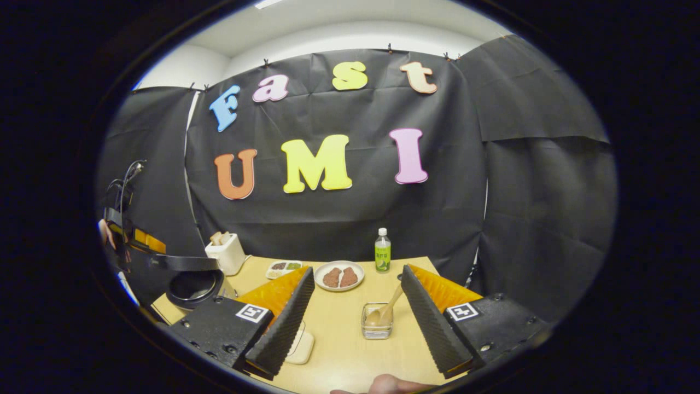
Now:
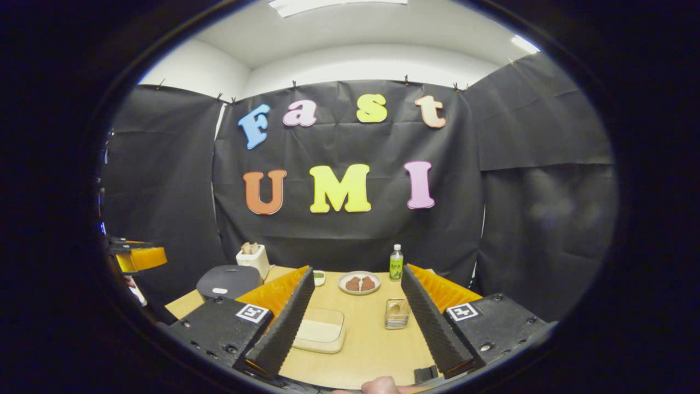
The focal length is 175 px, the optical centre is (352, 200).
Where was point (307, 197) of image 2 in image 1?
[279, 176]
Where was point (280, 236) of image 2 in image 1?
[255, 222]
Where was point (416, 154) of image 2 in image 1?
[404, 121]
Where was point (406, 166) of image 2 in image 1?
[391, 134]
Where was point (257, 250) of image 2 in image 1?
[228, 240]
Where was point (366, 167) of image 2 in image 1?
[345, 138]
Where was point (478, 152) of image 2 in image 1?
[476, 121]
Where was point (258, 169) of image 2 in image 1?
[229, 151]
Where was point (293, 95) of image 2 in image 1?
[265, 72]
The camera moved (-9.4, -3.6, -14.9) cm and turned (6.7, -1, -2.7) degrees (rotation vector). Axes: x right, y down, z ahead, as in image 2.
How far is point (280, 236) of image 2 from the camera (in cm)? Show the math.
In image 1: (255, 222)
Lens distortion: too large to triangulate
Estimated depth ≈ 102.5 cm
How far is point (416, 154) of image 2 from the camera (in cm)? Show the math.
In image 1: (404, 121)
Lens distortion: too large to triangulate
Estimated depth ≈ 101.8 cm
